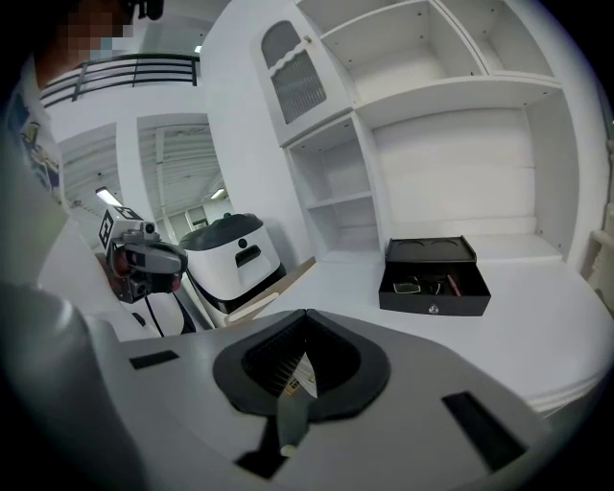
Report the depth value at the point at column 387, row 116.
Looking through the camera, the point at column 387, row 116 is about 36.5 centimeters away.
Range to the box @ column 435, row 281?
By my estimate, the box @ column 435, row 281 is 30.6 centimeters from the camera.
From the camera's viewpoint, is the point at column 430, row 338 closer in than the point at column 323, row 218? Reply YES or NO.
YES.
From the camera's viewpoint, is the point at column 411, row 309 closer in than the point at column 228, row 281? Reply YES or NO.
YES.
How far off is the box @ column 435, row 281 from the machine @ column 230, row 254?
The direct distance between the machine @ column 230, row 254 and the box @ column 435, row 281 works out to 83.3 centimeters.
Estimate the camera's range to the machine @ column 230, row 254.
Looking through the camera, the machine @ column 230, row 254 is about 69.7 centimeters away.
